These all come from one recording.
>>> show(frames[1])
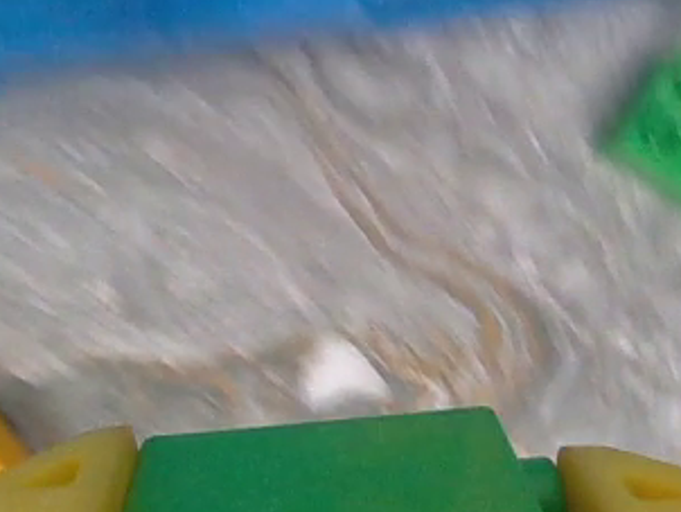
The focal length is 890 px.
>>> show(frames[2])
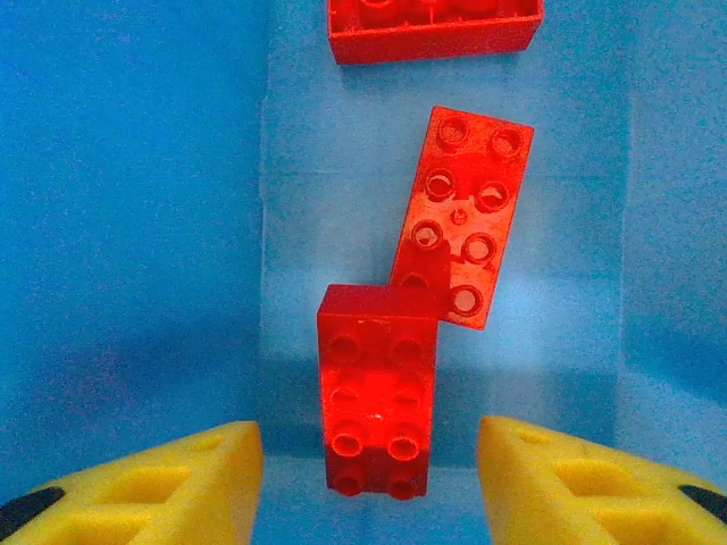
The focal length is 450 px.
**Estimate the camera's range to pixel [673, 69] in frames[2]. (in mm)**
128 mm

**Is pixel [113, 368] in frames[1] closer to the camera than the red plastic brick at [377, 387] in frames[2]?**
no

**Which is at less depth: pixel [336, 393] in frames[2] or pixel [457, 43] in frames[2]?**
pixel [336, 393] in frames[2]

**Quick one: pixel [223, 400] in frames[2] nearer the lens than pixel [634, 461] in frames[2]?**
no

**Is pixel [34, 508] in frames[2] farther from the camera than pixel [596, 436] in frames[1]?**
no

